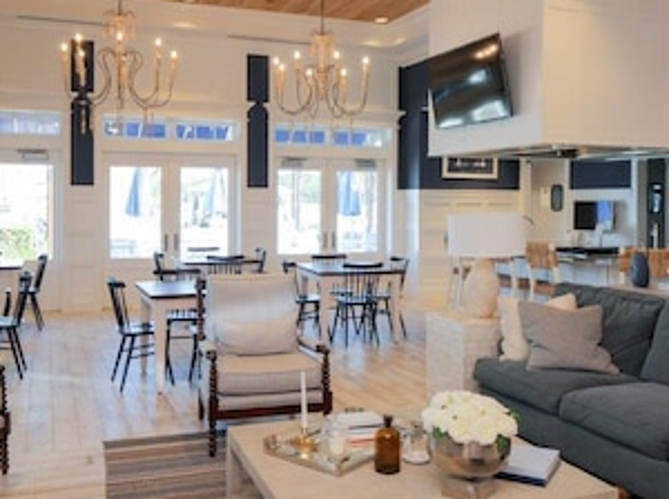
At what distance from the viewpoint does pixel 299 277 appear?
859 centimetres

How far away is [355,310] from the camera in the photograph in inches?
382

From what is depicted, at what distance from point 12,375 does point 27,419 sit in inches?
55.5

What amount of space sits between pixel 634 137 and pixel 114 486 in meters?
5.25

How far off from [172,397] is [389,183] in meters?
6.32

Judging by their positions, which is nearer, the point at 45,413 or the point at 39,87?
the point at 45,413

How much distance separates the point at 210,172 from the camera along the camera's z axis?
10307 mm

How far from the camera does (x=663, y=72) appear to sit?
676cm

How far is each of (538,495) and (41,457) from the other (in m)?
2.88

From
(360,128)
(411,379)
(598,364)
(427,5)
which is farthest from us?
(360,128)

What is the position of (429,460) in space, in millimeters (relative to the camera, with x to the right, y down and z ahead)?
(378, 840, 2978)

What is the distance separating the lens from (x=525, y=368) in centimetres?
431

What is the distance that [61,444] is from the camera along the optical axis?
14.6ft

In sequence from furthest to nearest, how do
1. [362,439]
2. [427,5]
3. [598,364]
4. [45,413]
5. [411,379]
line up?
[427,5], [411,379], [45,413], [598,364], [362,439]

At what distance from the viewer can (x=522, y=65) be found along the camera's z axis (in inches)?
260

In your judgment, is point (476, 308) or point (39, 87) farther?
point (39, 87)

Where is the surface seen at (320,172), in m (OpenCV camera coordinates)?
(-0.21, -1.12, 10.85)

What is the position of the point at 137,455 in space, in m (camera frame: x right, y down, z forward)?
(-1.12, 1.17, 4.24)

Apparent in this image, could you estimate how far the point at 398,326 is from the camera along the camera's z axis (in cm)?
833

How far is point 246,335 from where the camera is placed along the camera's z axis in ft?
15.4

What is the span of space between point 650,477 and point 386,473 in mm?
1239

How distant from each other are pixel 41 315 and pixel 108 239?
145 centimetres

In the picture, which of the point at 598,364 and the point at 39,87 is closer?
the point at 598,364
